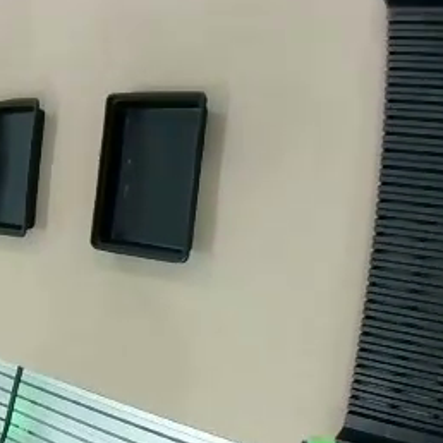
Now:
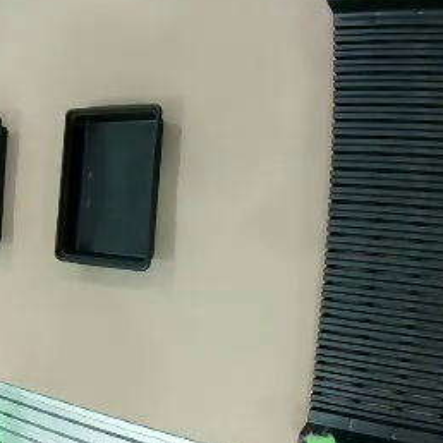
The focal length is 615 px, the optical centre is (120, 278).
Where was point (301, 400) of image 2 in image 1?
[338, 404]
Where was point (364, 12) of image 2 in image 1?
[420, 8]
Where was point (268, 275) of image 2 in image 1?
[310, 273]
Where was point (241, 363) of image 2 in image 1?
[278, 362]
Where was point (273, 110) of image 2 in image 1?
[322, 104]
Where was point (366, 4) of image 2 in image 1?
out of view
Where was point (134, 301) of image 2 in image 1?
[170, 293]
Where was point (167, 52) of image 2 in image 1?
[213, 39]
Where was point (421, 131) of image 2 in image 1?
out of view
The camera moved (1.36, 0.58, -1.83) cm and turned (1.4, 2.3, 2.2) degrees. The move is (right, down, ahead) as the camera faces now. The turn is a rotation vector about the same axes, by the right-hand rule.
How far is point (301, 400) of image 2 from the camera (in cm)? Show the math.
Same point in image 1: (338, 404)
Lens distortion: too large to triangulate
Depth: about 61.8 cm
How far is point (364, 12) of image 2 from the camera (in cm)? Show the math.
Same point in image 1: (420, 8)
Lens distortion: too large to triangulate
Depth: about 53.1 cm
